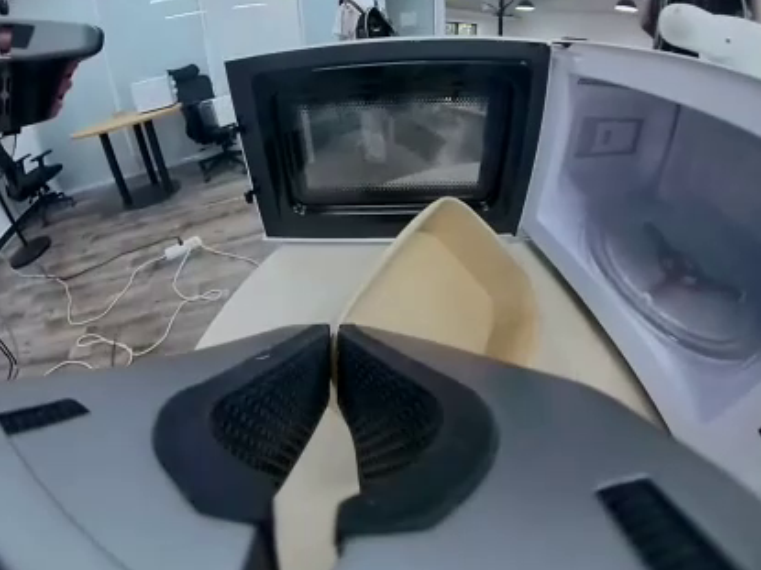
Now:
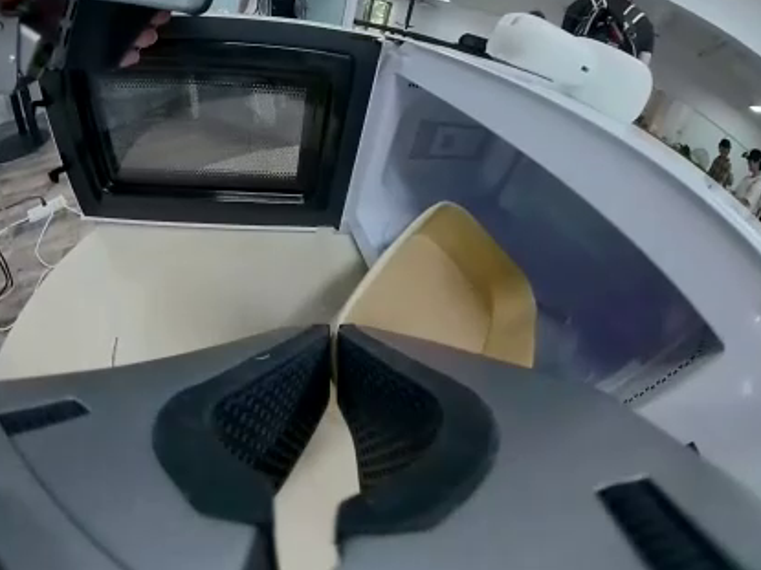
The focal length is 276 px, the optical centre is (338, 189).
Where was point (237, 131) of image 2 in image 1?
[415, 147]
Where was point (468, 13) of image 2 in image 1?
[556, 17]
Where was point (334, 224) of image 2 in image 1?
[511, 230]
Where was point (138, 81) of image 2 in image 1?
[332, 106]
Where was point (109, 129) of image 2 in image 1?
[302, 154]
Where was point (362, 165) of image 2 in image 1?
[540, 167]
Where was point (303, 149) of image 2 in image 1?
[484, 158]
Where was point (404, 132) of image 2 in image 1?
[573, 131]
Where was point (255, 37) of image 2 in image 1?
[443, 56]
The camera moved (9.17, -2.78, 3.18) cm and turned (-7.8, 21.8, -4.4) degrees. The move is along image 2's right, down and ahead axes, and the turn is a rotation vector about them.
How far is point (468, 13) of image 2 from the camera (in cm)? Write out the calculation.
Same point in image 1: (556, 17)
Lens distortion: too large to triangulate
Estimated depth ≈ 484.7 cm
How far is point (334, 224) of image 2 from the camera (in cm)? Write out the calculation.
Same point in image 1: (511, 230)
Lens distortion: too large to triangulate
Estimated depth ≈ 37.0 cm
